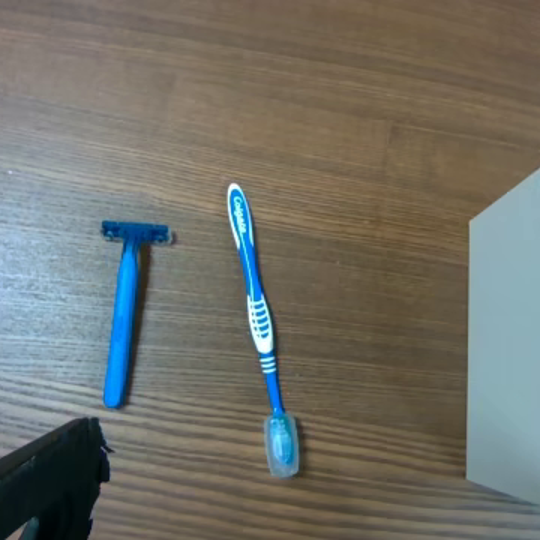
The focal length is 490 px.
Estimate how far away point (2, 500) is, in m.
0.068
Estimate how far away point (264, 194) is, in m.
0.339
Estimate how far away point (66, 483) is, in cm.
8.3
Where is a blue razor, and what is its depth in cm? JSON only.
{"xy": [137, 233], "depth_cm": 30.3}
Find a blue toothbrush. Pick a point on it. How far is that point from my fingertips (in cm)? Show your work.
Where the fingertips would meet: at (334, 444), depth: about 9.5 cm
Blue toothbrush: at (281, 422), depth: about 28.7 cm
Forward = object depth - fingertip depth = 28.7 - 9.5 = 19.2 cm
Right of the fingertips: about -3.3 cm
Down from the fingertips: about 5.5 cm
Distance = sqrt(forward^2 + right^2 + down^2) = sqrt(19.2^2 + (-3.3)^2 + 5.5^2) = 20.2 cm
